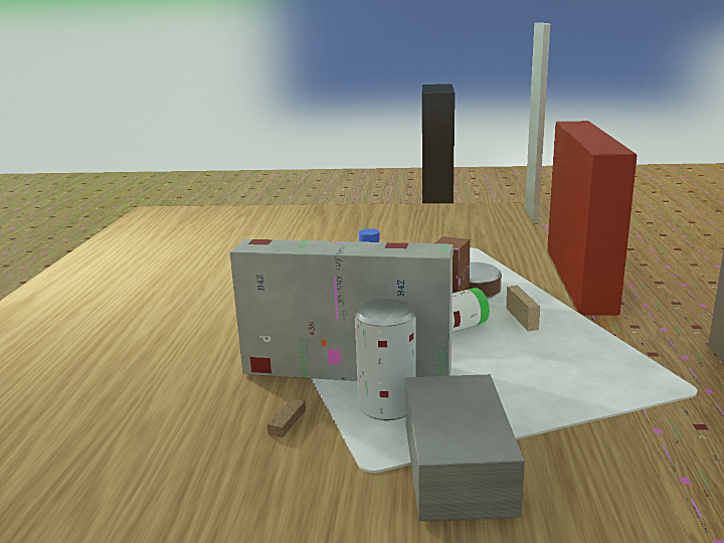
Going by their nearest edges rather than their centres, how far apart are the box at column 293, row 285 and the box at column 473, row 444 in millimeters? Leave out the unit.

78

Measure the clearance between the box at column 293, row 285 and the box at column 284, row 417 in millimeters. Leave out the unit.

64

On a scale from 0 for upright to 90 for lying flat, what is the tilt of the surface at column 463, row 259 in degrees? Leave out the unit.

0

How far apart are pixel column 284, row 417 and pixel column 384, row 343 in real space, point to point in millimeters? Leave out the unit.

142

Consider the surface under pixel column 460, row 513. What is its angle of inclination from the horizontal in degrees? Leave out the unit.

90

